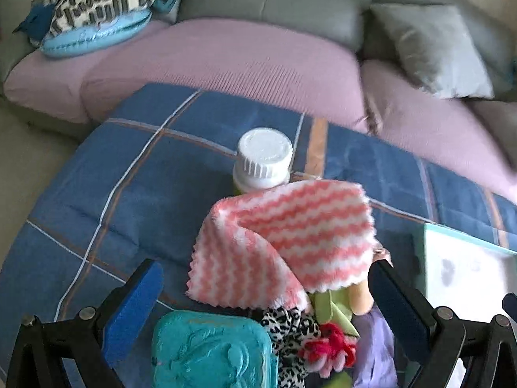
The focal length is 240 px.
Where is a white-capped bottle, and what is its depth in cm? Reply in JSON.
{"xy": [263, 163], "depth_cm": 20.3}
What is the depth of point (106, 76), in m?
0.489
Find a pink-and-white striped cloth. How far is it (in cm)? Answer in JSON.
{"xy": [289, 248], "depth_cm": 20.9}
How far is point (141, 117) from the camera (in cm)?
34.3
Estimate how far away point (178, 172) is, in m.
0.289
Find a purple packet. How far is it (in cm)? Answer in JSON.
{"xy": [374, 351], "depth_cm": 17.9}
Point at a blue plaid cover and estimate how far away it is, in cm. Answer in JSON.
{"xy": [170, 193], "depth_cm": 27.2}
